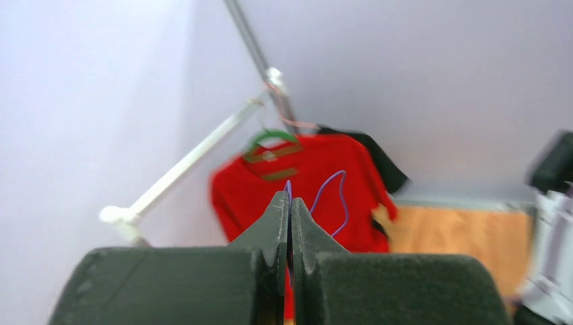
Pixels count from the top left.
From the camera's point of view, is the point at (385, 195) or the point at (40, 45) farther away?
point at (385, 195)

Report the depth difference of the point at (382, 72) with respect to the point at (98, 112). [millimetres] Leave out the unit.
191

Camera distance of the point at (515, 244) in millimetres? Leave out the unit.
714

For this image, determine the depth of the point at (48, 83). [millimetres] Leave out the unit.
551

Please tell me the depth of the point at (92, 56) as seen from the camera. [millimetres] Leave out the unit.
605

